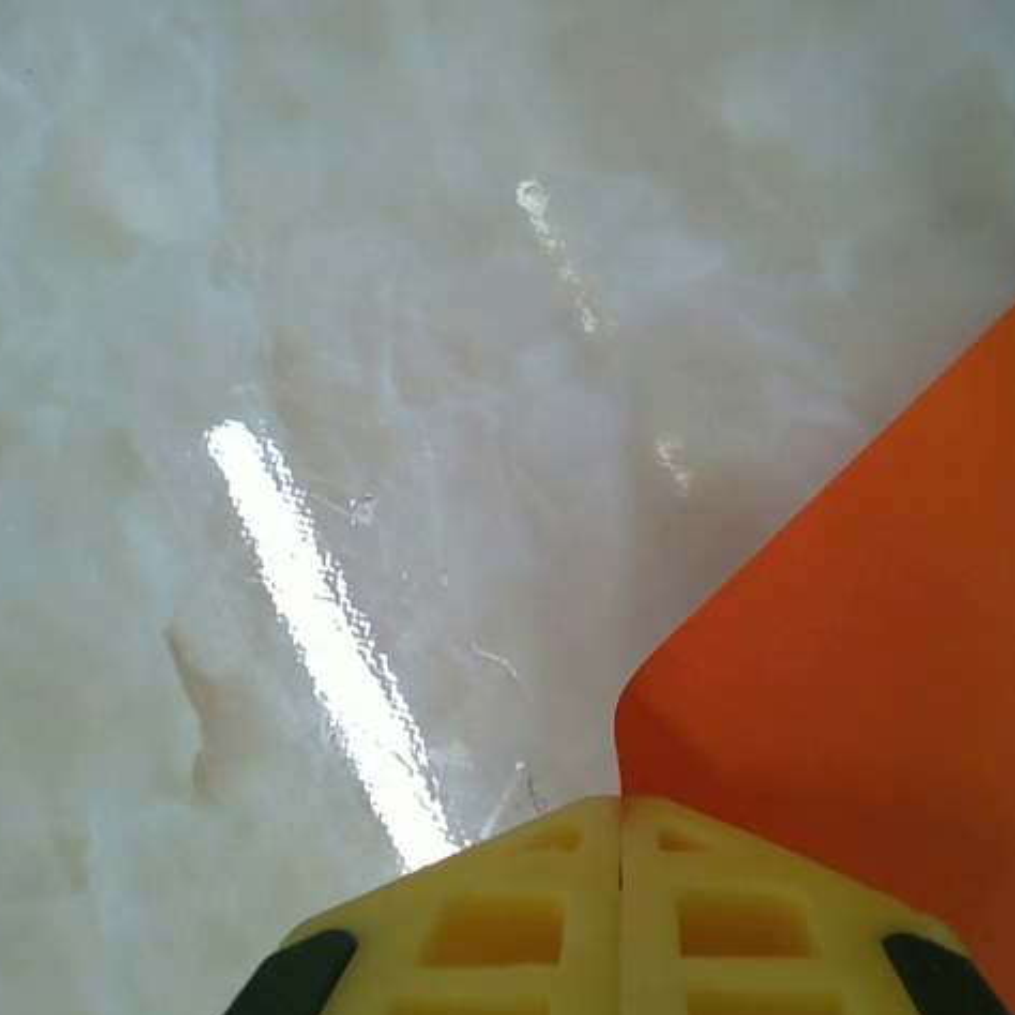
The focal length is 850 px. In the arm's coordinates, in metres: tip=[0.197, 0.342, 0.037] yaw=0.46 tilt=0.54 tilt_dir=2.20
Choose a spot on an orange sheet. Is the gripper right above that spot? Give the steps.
Orange sheet: pixel (1001, 684)
Spot straight below the gripper: (642, 786)
Offset right in the image ≈ 0.049 m
Offset up in the image ≈ 0.016 m
Image right, in the arm's axes = (cos(yaw), sin(yaw)) = (cos(0.46), sin(0.46)) = (0.896, 0.444)
Image up, in the arm's axes = (-sin(yaw), cos(yaw)) = (-0.444, 0.896)
Move = offset right · image right + offset up · image up = 0.049 · (0.896, 0.444) + 0.016 · (-0.444, 0.896) = (0.037, 0.036) m
Target = tip + move = (0.197, 0.342) + (0.037, 0.036) = (0.234, 0.378) m
Distance to move = √(0.037² + 0.036²) = 0.052 m
Lined up (within 0.02 m)? 0.052 ≥ 0.02, so no
